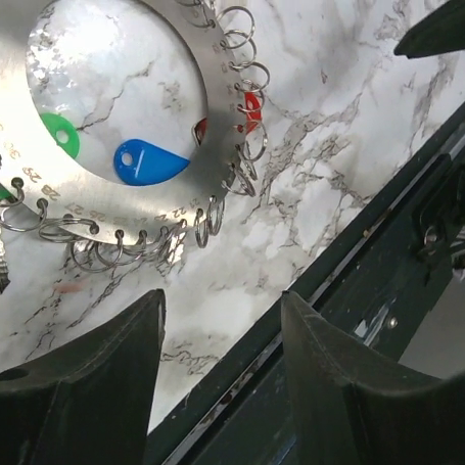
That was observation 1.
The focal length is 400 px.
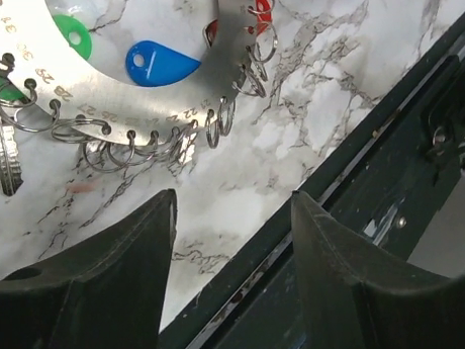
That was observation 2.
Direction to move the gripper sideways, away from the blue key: right.
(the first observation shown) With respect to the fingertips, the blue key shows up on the left side of the frame.
